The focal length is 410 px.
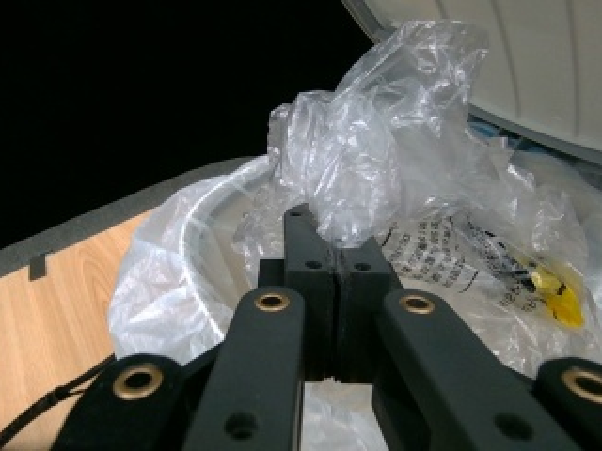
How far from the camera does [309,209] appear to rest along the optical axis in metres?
0.11

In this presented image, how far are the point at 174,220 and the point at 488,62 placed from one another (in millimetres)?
188

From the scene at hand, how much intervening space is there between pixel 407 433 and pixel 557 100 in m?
0.19

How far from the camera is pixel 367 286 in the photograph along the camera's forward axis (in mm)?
81

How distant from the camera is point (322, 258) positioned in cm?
8.6

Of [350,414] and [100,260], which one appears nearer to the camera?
[350,414]

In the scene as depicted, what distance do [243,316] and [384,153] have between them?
0.07m

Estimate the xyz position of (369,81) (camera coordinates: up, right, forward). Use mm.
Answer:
(45, 21, 128)

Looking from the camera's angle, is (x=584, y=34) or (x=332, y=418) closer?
(x=332, y=418)

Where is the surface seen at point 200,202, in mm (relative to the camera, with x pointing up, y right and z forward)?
(14, -59, 236)

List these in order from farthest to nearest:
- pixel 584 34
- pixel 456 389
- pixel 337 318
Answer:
1. pixel 584 34
2. pixel 337 318
3. pixel 456 389

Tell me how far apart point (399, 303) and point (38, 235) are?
152.4cm

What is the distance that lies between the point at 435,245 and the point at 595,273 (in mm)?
114

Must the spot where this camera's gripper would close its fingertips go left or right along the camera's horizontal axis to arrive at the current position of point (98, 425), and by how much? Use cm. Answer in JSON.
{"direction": "left", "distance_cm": 3.0}

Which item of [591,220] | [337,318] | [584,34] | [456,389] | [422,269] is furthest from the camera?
[591,220]

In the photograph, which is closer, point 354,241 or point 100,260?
point 354,241

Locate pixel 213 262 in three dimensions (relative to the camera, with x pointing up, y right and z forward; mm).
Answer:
(-20, -49, 226)

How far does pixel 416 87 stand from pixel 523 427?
100mm

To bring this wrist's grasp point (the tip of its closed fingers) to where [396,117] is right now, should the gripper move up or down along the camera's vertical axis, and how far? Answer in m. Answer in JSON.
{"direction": "up", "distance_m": 0.039}

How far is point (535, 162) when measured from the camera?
0.23 m

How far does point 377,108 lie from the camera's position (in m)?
0.12

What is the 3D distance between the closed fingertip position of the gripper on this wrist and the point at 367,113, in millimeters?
44

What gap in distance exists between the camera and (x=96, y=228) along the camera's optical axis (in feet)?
4.38

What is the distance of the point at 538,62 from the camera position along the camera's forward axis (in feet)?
0.61

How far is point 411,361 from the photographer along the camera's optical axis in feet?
0.21

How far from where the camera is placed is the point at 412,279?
11.1 centimetres

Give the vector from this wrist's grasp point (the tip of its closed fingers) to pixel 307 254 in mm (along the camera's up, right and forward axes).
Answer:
(0, -4, -26)
